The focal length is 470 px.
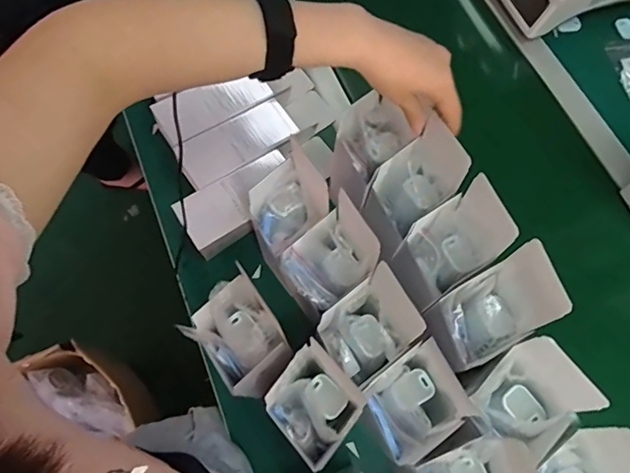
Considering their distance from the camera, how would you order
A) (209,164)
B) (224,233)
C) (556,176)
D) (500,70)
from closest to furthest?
(224,233) → (209,164) → (556,176) → (500,70)

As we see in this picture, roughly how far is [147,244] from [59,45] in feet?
4.36

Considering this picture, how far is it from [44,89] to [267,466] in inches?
19.26

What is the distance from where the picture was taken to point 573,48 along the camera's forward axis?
78.8 centimetres

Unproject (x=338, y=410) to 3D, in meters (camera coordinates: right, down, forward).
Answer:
(0.022, 0.163, 0.443)

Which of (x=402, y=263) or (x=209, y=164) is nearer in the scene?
(x=402, y=263)

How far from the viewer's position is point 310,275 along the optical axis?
1.608 feet

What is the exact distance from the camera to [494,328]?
1.536 feet

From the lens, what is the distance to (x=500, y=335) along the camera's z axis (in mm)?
465

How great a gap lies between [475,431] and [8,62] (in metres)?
0.43

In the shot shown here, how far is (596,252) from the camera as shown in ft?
2.59

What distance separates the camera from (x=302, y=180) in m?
0.51

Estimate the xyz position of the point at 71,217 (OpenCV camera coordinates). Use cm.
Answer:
(-76.5, -5.8, 147.8)

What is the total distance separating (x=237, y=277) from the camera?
0.45 m

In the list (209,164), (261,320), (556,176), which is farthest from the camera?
(556,176)

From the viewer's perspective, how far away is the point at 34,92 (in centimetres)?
26.8

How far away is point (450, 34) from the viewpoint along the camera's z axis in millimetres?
1048

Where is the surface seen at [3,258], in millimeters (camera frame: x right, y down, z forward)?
(-146, 10, 221)

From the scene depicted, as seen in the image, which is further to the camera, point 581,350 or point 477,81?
point 477,81

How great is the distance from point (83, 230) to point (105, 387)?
0.71m

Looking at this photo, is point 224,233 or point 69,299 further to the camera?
point 69,299

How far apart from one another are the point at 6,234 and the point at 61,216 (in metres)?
1.41

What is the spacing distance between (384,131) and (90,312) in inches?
51.00
